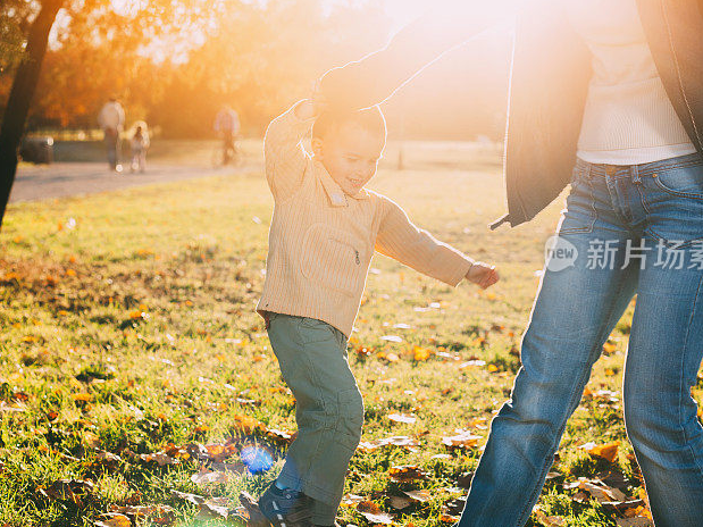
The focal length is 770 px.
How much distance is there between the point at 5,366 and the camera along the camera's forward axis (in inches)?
184

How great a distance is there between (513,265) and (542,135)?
740cm

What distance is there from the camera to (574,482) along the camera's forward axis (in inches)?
141

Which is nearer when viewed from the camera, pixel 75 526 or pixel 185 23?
pixel 75 526

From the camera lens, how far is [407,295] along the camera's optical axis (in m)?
7.58

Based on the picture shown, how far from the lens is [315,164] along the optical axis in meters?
2.88

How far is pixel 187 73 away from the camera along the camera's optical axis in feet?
24.8

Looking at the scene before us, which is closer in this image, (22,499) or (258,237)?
(22,499)

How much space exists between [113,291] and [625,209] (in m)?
5.70

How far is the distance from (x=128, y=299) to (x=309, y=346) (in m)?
4.43

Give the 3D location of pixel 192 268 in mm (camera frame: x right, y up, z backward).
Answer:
(-1755, -56, -8464)

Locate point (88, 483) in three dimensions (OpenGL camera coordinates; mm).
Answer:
(-1115, -930, -3250)

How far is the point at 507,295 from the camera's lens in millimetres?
7783

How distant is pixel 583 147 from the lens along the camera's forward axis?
2.33m

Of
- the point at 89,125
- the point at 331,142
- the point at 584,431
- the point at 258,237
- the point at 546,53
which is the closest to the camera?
the point at 546,53

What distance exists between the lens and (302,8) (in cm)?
735

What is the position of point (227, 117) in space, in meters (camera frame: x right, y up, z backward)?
(-4.16, 4.91, -25.73)

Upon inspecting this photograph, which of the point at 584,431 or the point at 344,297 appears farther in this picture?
the point at 584,431

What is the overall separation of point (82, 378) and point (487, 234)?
27.7ft

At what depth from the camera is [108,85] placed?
86.4ft

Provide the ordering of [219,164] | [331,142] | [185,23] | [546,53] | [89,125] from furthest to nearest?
[89,125]
[219,164]
[185,23]
[331,142]
[546,53]

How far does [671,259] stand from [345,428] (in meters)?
1.27

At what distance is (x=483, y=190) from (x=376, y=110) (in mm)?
18988
